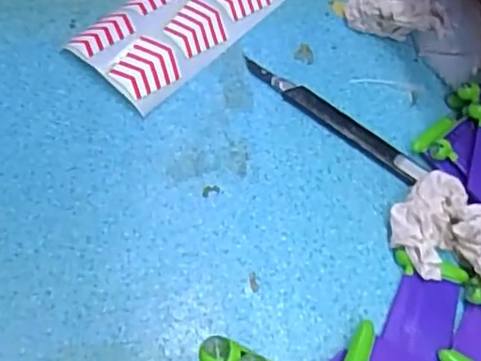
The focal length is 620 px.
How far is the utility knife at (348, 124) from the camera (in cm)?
44.6
